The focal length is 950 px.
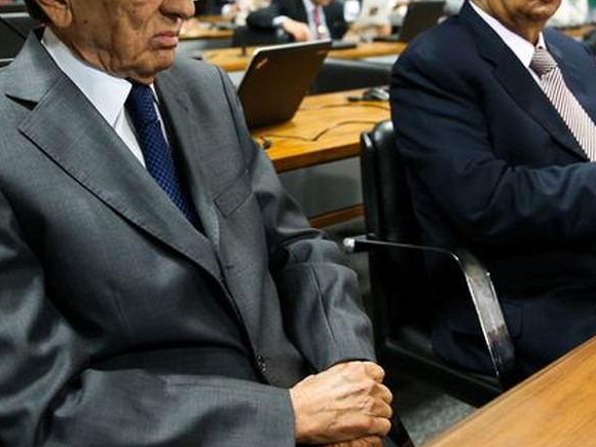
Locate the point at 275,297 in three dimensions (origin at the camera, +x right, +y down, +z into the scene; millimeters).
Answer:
(-32, 107, 1392)

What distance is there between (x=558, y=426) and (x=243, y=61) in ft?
12.1

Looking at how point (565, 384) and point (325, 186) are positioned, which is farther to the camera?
point (325, 186)

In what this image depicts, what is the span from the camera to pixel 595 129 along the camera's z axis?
1838 mm

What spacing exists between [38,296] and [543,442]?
0.58 metres

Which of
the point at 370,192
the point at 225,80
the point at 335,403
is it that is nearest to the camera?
the point at 335,403

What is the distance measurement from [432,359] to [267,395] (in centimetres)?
67

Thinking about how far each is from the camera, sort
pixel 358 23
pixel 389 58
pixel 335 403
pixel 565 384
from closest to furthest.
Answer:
1. pixel 565 384
2. pixel 335 403
3. pixel 389 58
4. pixel 358 23

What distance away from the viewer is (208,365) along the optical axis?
1229 millimetres

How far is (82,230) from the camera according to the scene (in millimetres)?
1138

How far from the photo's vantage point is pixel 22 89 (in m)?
1.18

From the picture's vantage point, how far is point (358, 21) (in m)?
6.01

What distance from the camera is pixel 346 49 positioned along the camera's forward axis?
502 centimetres

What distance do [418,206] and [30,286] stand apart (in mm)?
873

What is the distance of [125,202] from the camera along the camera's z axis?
1.17 meters

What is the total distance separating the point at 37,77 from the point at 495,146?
35.1 inches

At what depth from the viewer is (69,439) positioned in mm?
1068

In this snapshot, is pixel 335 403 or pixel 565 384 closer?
pixel 565 384

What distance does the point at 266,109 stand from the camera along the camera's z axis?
2731 millimetres

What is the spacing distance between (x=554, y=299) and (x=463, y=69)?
0.45 m

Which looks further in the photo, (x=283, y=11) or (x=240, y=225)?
(x=283, y=11)

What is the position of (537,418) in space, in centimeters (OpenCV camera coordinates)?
(24, 19, 93)

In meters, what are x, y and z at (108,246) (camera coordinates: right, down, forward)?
(-0.23, 0.03, 1.15)
